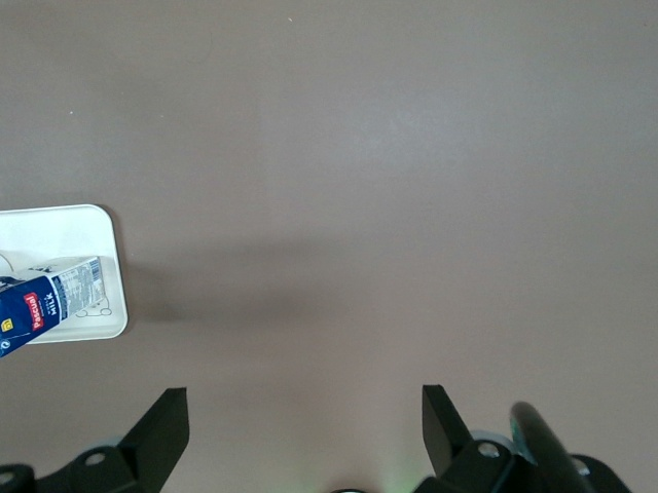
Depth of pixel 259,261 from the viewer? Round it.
around 0.63 m
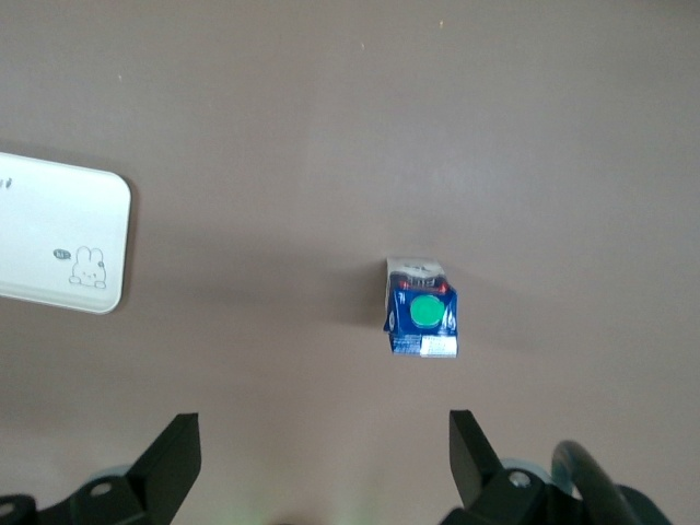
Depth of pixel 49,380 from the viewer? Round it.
around 0.69 m
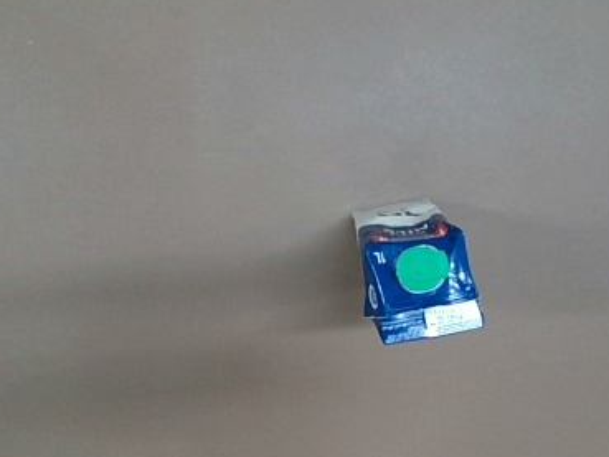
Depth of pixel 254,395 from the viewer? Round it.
around 0.65 m
